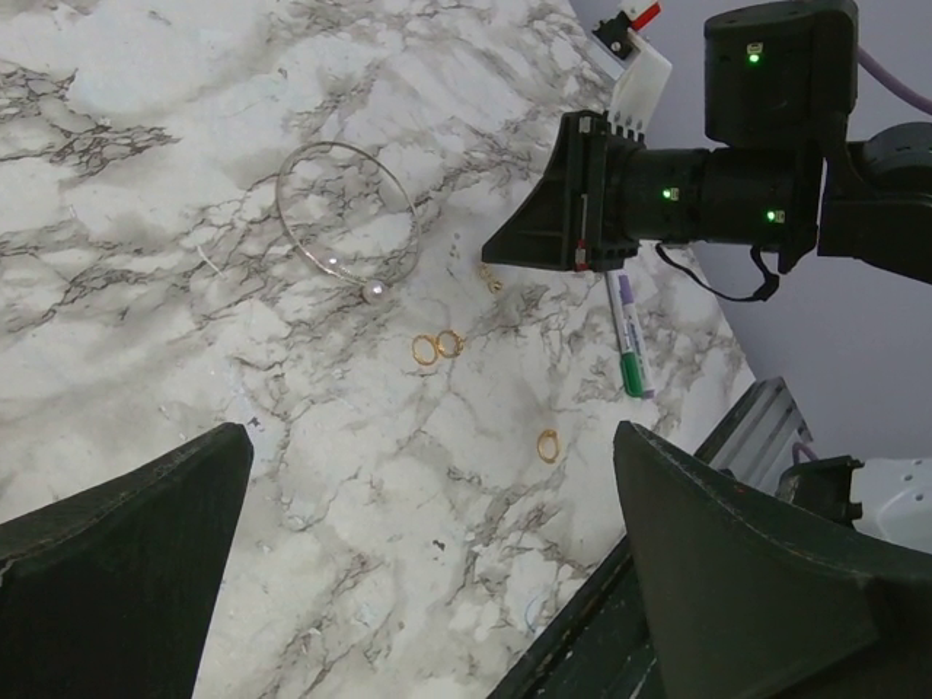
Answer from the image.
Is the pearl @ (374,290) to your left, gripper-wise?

yes

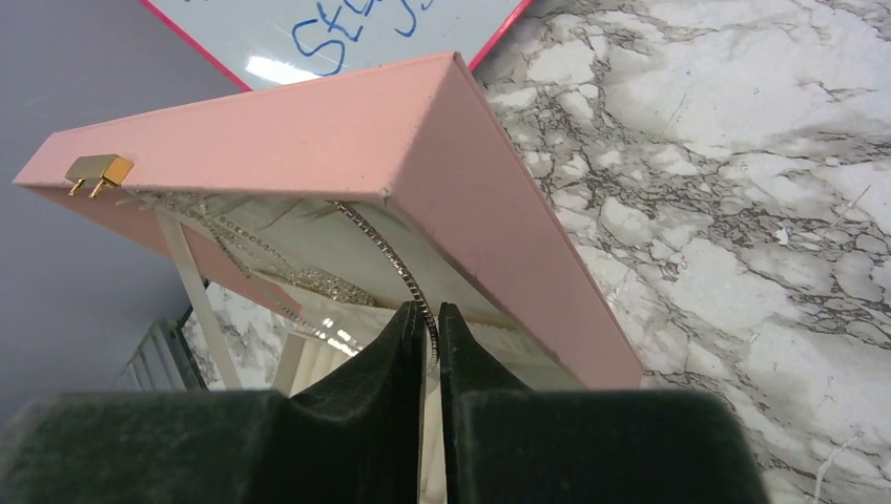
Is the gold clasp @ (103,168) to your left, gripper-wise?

yes

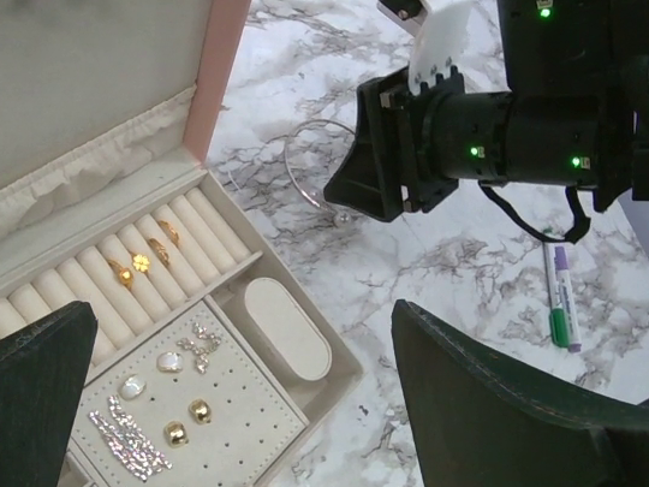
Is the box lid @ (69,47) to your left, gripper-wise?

yes

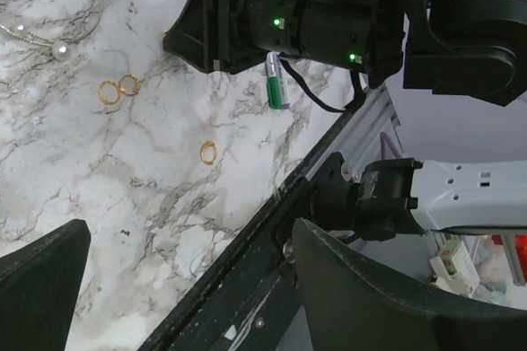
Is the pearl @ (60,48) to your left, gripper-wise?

yes

